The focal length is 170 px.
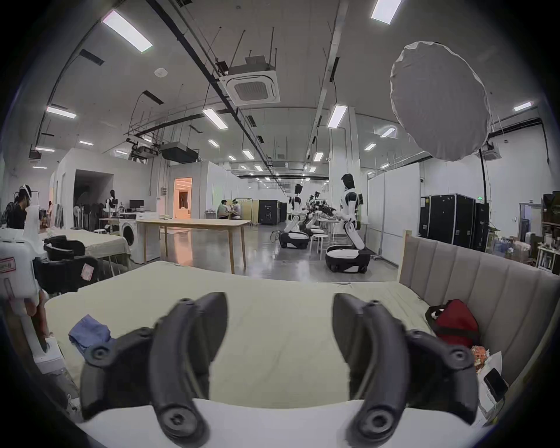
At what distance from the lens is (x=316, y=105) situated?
5.045 meters

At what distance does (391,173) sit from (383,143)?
6.126m

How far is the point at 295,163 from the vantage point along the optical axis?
9.105m

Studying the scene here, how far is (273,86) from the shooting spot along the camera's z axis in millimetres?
2388

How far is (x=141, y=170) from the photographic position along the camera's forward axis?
568.7 cm

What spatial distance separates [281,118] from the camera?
6.279 meters

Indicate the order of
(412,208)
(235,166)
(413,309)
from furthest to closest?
(235,166) → (412,208) → (413,309)

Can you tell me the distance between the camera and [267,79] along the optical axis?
7.123ft

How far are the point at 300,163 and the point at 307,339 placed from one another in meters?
9.496

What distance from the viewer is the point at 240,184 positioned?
9.211 m

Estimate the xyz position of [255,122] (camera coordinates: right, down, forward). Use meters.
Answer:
(-1.123, -4.724, 6.744)

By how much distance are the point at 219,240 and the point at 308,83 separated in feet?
18.513

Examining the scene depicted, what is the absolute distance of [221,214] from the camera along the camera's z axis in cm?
668.3

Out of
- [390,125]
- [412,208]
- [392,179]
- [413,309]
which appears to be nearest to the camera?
[413,309]

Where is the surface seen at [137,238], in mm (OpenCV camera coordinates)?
(-2265, 229, 1996)

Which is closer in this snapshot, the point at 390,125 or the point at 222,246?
the point at 222,246

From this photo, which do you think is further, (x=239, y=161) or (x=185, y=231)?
(x=239, y=161)

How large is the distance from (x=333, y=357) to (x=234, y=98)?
3.962 m

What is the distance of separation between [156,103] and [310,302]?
769.6 cm

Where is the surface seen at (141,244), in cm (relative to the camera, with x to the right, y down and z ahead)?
(-224.6, 33.1, 204.8)

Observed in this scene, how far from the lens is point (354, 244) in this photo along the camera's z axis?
2.433m

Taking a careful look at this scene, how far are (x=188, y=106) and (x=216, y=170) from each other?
3.326m

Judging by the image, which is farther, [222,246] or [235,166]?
[235,166]
